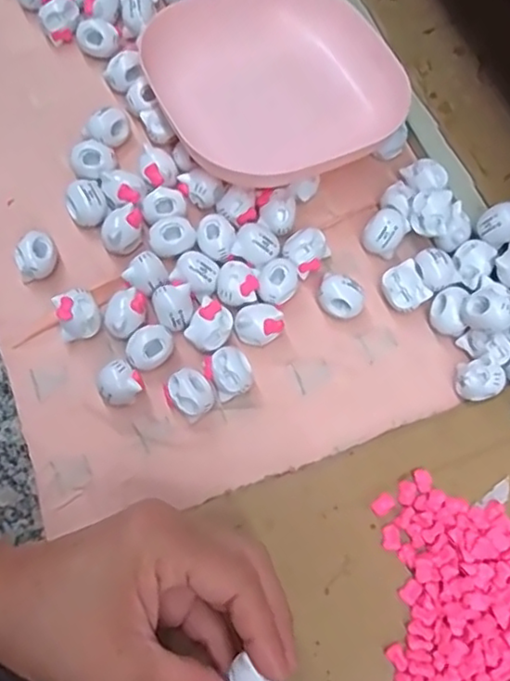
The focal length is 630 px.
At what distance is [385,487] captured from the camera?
1.036ft

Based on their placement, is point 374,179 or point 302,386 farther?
point 374,179

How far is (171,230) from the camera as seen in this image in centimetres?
33.9

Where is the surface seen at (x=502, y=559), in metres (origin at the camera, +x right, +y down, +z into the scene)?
(0.119, 0.106, 0.302)

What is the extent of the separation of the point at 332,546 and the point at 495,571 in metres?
0.078

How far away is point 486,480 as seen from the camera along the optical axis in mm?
322

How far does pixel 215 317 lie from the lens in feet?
1.068

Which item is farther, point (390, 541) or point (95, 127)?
point (95, 127)

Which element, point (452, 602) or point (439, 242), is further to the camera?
point (439, 242)

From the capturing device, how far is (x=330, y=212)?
372mm

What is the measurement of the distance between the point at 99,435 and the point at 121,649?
11.8cm

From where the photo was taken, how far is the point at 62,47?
39.9 centimetres

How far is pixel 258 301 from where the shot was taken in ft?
1.100

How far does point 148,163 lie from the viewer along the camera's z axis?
354 millimetres

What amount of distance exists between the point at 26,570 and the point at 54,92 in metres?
0.285

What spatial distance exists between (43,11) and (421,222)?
0.263m

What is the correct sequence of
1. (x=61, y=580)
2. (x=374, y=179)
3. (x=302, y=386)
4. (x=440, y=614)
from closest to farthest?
1. (x=61, y=580)
2. (x=440, y=614)
3. (x=302, y=386)
4. (x=374, y=179)

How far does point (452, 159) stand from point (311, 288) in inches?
4.68

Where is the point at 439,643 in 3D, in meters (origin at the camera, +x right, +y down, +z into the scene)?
(0.086, 0.141, 0.291)

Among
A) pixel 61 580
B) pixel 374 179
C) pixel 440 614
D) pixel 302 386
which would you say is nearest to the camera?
pixel 61 580

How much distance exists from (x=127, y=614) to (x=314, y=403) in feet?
0.486

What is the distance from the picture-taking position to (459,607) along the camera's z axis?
294 millimetres

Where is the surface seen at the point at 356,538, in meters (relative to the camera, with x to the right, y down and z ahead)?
(0.050, 0.098, 0.309)
